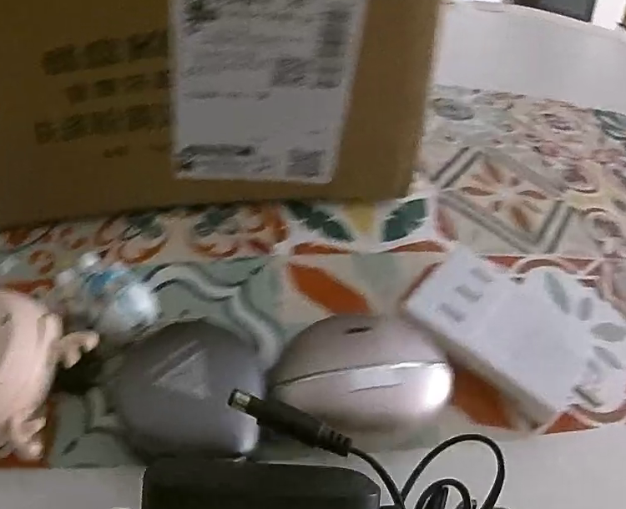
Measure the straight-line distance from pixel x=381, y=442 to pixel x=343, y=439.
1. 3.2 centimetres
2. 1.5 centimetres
2. 1.5 centimetres
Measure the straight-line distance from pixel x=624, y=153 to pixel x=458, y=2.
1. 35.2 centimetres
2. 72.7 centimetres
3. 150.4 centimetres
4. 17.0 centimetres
1. 35.2 centimetres
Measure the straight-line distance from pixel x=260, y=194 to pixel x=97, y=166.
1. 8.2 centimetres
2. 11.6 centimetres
1. 8.2 centimetres
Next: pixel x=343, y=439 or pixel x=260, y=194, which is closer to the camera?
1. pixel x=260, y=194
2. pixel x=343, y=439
2. pixel x=343, y=439
